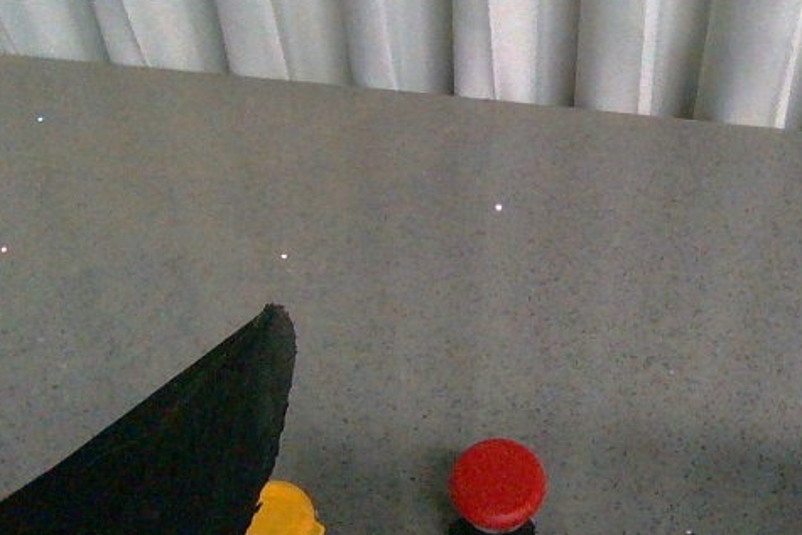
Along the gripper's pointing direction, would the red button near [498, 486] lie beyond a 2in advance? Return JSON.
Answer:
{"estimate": true}
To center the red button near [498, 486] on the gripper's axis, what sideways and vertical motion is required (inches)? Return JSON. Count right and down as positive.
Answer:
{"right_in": -0.4, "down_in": 6.4}
